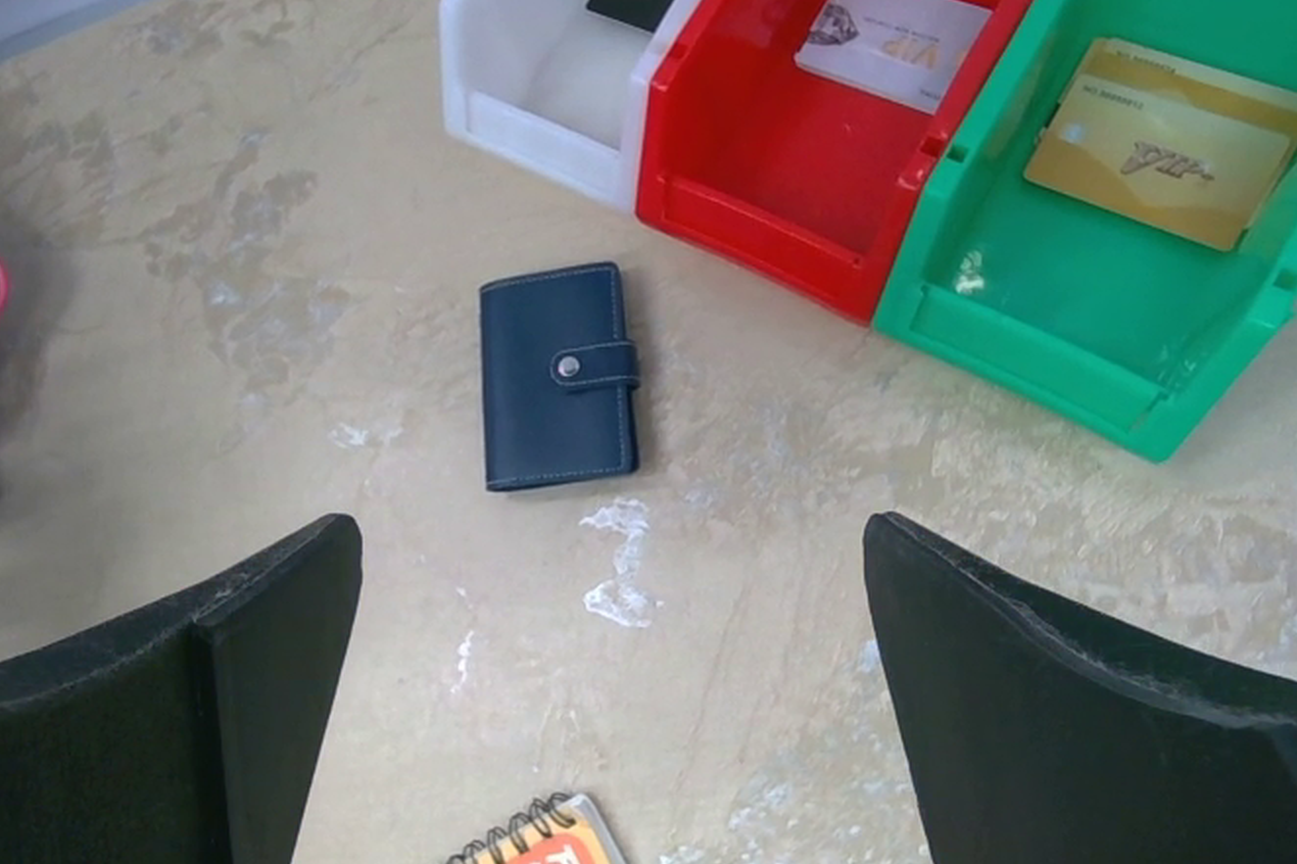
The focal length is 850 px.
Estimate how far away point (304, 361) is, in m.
0.473
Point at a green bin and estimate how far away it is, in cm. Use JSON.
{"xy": [1107, 316], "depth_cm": 35.1}
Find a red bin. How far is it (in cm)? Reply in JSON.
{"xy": [790, 159], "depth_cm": 40.7}
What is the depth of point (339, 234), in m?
0.484
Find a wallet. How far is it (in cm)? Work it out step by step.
Pixel: (559, 355)
Edges: (555, 271), (564, 482)
Span in the image = sqrt((564 - 555)^2 + (482 - 271)^2) = 211 px
True span: about 10.4 cm
Depth = focal length * true span / span in the image = 850 * 10.4 / 211 = 41.9 cm
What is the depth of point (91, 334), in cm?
52.7
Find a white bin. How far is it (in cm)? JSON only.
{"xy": [549, 67], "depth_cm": 46.0}
